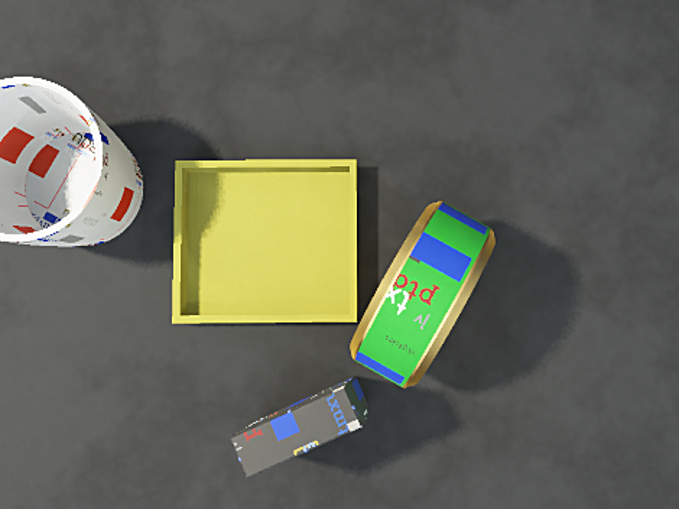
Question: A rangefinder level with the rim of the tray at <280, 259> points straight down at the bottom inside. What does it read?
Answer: 1.2 cm.

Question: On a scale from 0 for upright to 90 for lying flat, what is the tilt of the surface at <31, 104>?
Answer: 5 deg.

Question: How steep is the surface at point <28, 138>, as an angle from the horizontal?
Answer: 83 deg.

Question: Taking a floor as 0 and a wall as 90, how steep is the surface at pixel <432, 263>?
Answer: 14 deg.

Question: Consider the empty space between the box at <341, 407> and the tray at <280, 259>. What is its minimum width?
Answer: 2.8 cm.

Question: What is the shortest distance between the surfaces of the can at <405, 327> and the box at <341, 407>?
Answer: 1.0 cm.

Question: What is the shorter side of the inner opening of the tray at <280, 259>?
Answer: 7.7 cm.

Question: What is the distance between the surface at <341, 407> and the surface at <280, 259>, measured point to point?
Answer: 10.3 cm.

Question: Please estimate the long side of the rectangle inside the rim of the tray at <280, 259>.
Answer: 8.7 cm.

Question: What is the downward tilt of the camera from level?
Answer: 82 deg.

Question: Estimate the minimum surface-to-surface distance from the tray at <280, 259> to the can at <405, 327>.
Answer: 0.5 cm.

